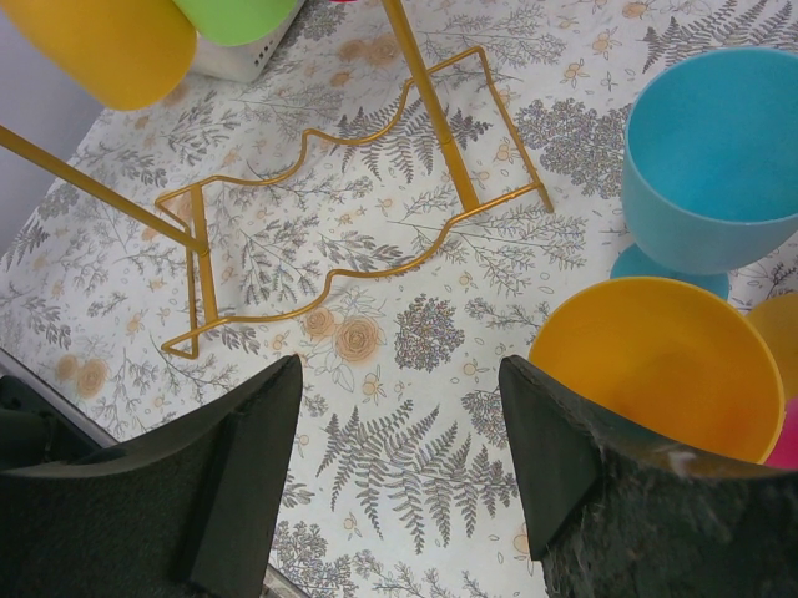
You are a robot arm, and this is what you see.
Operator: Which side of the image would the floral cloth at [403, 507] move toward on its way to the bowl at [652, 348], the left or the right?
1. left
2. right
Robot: 2
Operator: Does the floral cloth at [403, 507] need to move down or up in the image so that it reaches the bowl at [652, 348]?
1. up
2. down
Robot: 1
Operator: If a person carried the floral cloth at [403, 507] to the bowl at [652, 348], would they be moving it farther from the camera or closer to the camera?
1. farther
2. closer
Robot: 2
